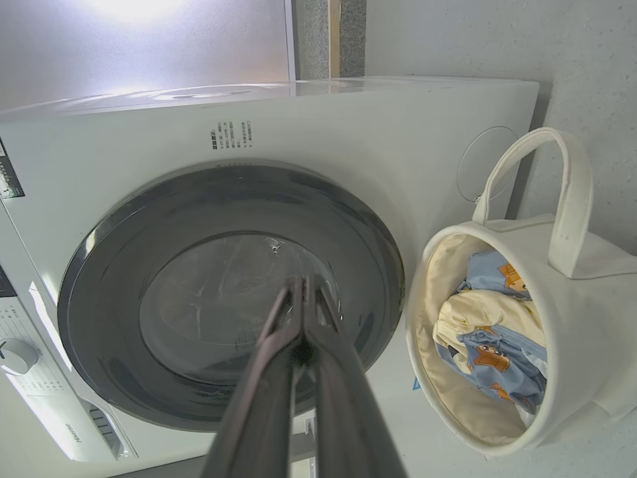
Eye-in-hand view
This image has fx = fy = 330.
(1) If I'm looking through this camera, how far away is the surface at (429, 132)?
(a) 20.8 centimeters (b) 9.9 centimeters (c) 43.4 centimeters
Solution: (c) 43.4 centimeters
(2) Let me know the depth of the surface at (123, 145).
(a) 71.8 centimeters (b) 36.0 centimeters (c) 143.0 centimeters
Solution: (b) 36.0 centimeters
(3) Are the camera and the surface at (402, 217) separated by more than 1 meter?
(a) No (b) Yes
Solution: (a) No
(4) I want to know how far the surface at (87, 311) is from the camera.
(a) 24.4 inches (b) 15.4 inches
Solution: (b) 15.4 inches
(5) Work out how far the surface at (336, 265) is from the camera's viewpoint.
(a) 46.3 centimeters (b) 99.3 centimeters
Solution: (a) 46.3 centimeters
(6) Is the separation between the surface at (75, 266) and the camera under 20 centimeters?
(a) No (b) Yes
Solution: (a) No
